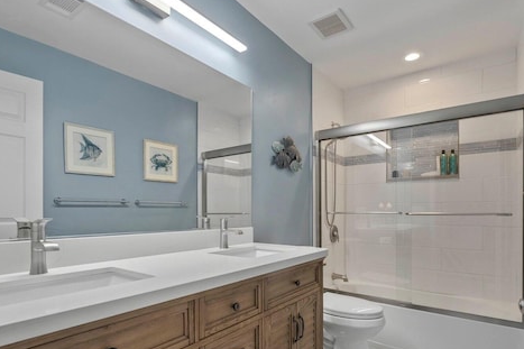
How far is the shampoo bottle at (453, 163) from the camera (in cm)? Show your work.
Endpoints: (452, 149), (453, 175)
Real span ≈ 22.5 cm
Span in the image = sqrt((453 - 452)^2 + (175 - 149)^2) = 26 px
Focal length ≈ 320 px
Depth = focal length * real span / span in the image = 320 * 22.5 / 26 = 276.9 cm
